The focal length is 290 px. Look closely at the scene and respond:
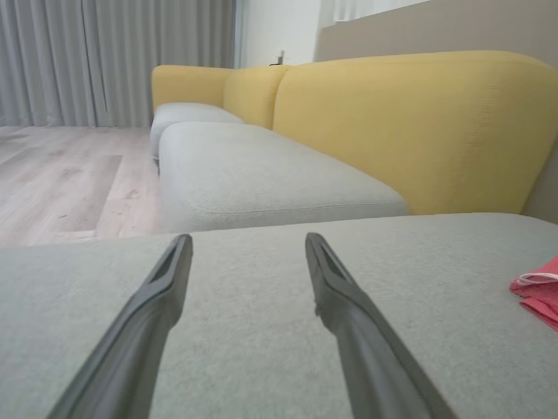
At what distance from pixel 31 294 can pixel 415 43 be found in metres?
1.353

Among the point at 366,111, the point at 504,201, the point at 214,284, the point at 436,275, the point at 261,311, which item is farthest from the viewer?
the point at 366,111

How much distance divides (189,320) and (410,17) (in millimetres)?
1358

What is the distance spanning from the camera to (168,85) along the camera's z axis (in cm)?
256.3

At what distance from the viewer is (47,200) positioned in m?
1.200

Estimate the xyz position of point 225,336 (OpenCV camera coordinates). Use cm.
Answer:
(-3.9, 9.4, 20.4)

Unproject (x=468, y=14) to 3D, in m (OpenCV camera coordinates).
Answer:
(0.589, -0.606, 0.934)

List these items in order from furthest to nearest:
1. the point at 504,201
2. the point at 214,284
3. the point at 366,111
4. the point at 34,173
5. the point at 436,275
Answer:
1. the point at 34,173
2. the point at 366,111
3. the point at 504,201
4. the point at 436,275
5. the point at 214,284

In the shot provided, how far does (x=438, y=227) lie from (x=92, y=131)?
3249 millimetres

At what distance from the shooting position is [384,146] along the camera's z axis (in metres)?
0.852

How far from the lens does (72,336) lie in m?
0.185

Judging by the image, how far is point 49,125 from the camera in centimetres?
280.4

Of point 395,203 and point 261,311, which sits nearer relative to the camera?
point 261,311

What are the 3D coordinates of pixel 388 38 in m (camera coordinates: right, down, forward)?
(0.453, -0.713, 1.241)

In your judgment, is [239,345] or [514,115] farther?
[514,115]

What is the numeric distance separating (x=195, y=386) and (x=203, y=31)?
3.708 metres

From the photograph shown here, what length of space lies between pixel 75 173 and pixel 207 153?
4.183 ft

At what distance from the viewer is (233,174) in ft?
2.121

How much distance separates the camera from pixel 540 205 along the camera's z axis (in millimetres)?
784

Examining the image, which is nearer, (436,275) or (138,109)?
(436,275)

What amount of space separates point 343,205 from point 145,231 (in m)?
0.790

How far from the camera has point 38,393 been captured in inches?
5.73

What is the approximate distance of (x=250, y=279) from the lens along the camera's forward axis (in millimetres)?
270
